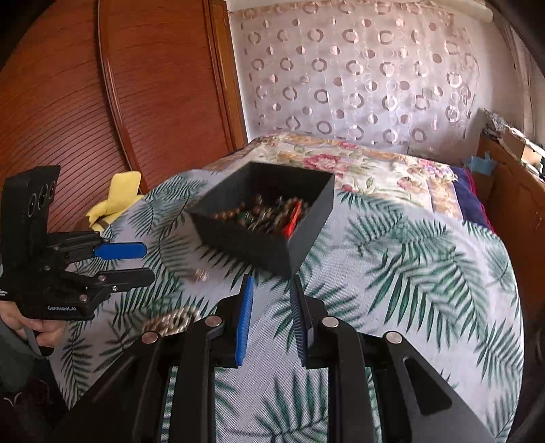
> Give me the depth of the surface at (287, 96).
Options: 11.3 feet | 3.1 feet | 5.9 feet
5.9 feet
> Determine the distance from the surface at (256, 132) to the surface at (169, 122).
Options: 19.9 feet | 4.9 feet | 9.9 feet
4.9 feet
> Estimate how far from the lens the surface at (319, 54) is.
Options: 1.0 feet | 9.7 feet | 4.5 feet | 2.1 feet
4.5 feet
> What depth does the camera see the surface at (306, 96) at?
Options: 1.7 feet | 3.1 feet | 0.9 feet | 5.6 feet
5.6 feet
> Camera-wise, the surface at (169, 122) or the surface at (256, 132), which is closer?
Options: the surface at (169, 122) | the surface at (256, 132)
the surface at (169, 122)
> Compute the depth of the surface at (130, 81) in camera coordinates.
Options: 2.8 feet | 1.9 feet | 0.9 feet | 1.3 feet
1.9 feet
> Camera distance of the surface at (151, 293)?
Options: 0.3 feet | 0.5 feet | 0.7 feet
0.7 feet
